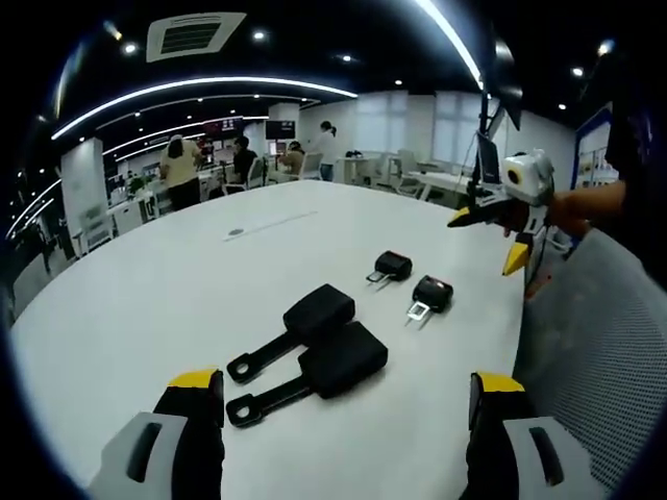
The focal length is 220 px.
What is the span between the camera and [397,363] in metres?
0.205

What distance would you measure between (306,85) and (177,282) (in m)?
5.385

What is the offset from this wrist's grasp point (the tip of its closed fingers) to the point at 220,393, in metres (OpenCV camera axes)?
(-0.064, 0.004, -0.031)

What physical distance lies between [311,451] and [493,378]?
0.142 m

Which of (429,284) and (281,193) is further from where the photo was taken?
(281,193)

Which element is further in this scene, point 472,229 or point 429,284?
point 472,229

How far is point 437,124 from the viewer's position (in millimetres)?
3543

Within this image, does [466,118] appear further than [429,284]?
Yes

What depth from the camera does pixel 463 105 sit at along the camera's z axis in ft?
9.974

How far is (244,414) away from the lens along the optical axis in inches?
5.83

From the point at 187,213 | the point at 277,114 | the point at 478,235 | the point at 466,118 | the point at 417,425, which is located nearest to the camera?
the point at 417,425

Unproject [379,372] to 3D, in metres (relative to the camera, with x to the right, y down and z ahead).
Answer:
(0.037, 0.103, 0.196)

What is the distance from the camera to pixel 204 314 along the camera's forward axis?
0.831ft

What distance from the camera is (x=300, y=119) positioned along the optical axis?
18.190ft

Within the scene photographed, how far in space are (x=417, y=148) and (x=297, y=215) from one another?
14.536 ft

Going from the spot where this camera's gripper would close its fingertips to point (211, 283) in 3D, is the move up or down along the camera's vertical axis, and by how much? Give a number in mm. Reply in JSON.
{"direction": "up", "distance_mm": 30}

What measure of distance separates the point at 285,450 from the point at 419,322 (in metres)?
0.206

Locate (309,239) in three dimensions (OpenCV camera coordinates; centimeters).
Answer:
(-6.9, -5.7, 45.8)

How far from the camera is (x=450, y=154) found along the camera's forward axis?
361.1cm

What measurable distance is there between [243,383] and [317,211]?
1.696 feet

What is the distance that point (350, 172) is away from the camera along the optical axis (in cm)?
385.4

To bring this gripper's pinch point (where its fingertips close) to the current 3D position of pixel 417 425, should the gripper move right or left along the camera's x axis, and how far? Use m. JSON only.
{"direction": "right", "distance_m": 0.060}

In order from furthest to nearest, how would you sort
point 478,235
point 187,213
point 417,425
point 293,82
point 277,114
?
point 277,114 > point 293,82 > point 187,213 > point 478,235 > point 417,425

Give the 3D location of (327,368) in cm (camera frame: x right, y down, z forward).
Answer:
(-1.2, 8.8, 17.6)

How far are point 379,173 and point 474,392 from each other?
445.9cm

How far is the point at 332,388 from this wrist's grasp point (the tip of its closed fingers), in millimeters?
68

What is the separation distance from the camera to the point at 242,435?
0.130 meters
